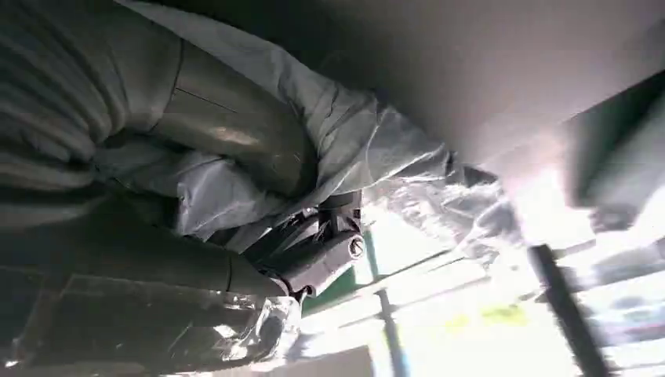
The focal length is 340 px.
Query: Find the depth of the spot at pixel (307, 62). Give it in mm. No need to be exact.
Result: approximately 153 mm
Query: depth from camera for the spot at pixel (609, 173)
Give it in mm. No need to be exact.
Result: approximately 329 mm
Query: What's the z-distance of the spot at pixel (461, 151) from the camera, in mm? No need to be exact.
Result: approximately 238 mm
